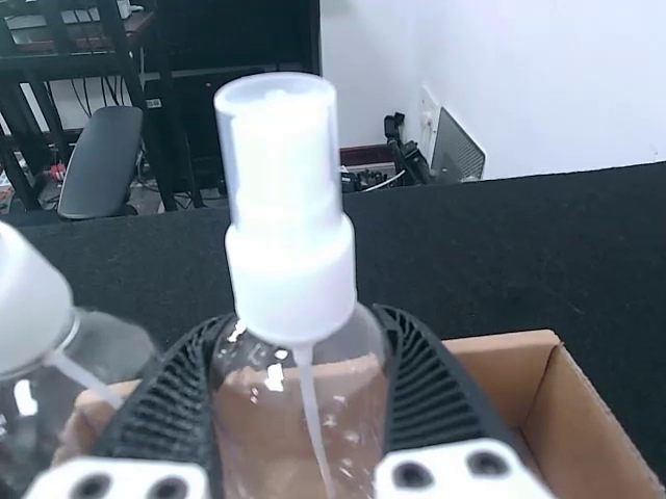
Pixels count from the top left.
Point column 646, row 290 sits 223 millimetres from the camera.
The distance of point column 658, row 227 from point column 440, row 163 is about 1126 millimetres.
The distance separating point column 348, row 75 and point column 570, row 41 is roughly 1090 millimetres.
The vector from point column 646, row 290 to point column 425, row 35 has a length of 1318 millimetres.
